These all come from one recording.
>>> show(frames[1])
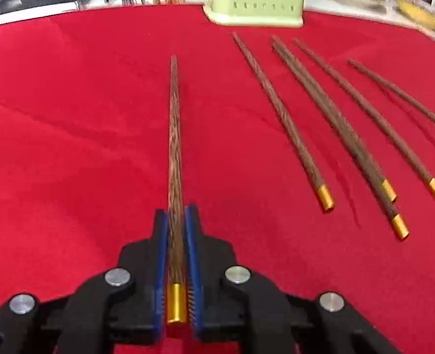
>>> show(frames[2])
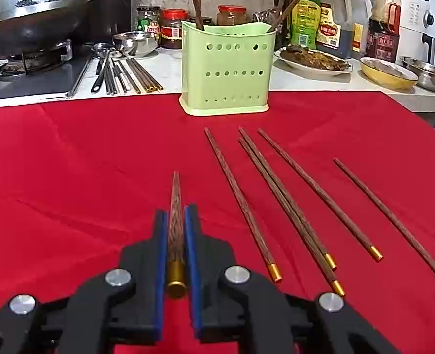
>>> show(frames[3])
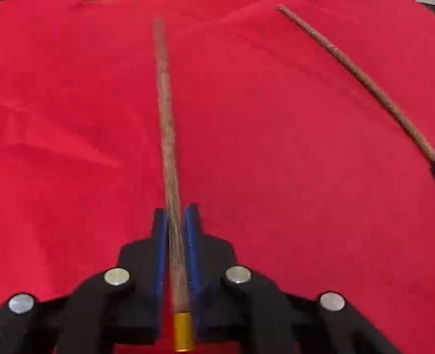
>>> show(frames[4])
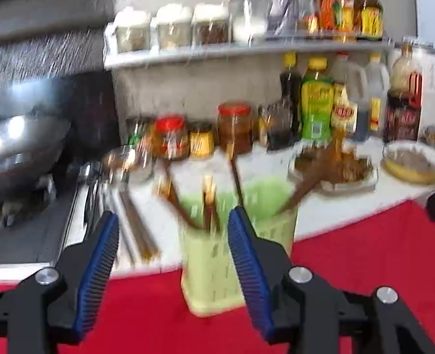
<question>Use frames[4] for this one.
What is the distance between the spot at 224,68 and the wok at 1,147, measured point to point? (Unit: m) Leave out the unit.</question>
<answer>0.625</answer>
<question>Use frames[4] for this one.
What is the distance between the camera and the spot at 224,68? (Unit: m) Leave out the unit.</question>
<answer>0.772</answer>
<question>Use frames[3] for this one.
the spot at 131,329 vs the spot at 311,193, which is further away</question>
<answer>spot at 311,193</answer>
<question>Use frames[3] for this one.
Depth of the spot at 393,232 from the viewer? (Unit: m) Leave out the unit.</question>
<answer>0.138</answer>
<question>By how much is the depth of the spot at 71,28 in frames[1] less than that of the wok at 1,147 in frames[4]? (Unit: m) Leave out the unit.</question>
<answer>0.285</answer>
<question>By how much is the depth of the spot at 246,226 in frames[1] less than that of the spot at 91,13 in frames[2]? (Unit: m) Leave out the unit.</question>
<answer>0.581</answer>
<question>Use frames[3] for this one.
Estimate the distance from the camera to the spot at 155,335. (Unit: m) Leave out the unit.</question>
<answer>0.067</answer>
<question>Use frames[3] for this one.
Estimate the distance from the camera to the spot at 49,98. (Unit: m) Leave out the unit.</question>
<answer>0.176</answer>
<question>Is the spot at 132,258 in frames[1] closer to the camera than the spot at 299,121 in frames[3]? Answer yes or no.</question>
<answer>yes</answer>
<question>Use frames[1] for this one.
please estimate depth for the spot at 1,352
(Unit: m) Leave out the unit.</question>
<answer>0.045</answer>
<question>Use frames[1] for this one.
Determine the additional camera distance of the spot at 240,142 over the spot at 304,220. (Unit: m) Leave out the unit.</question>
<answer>0.038</answer>
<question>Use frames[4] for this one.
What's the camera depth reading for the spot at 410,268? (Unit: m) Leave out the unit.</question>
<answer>0.396</answer>
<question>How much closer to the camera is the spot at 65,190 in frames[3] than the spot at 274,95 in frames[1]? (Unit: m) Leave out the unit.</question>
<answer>0.108</answer>
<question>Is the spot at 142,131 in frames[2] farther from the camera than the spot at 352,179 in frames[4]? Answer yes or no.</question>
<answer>no</answer>
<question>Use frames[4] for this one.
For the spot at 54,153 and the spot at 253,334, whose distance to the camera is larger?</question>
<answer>spot at 54,153</answer>
